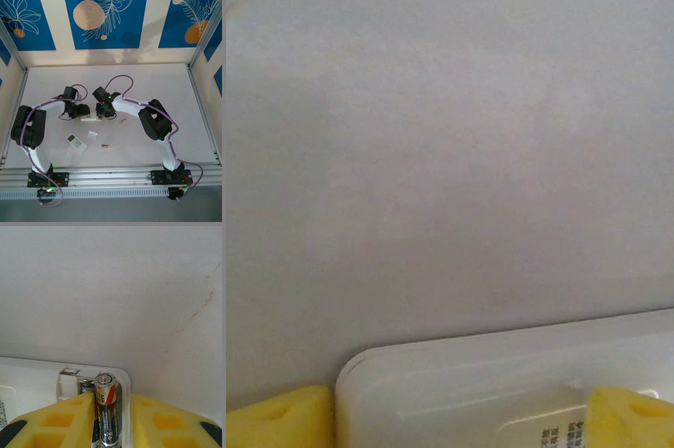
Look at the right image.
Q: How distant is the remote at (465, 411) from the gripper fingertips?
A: 0.7 centimetres
